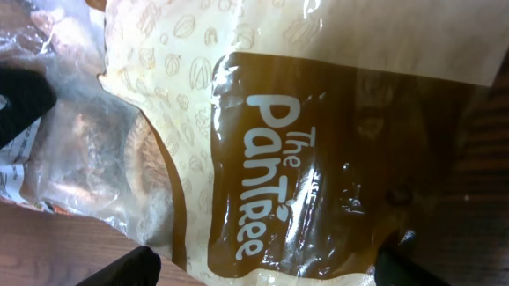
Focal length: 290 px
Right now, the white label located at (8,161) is five inches from the gripper tips.
